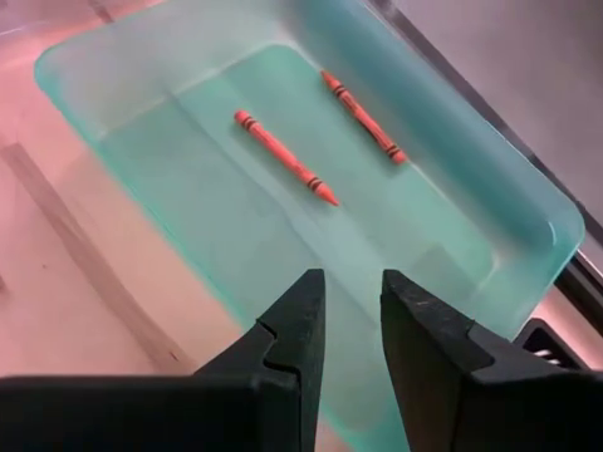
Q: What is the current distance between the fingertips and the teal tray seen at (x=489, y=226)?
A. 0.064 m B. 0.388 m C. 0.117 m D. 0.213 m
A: D
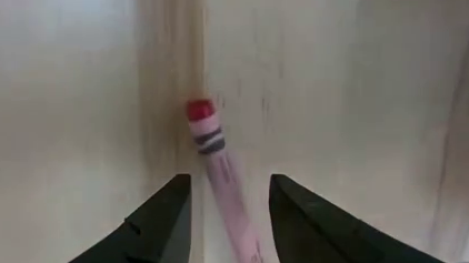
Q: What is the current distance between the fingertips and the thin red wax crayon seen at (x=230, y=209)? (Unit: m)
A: 0.015 m.
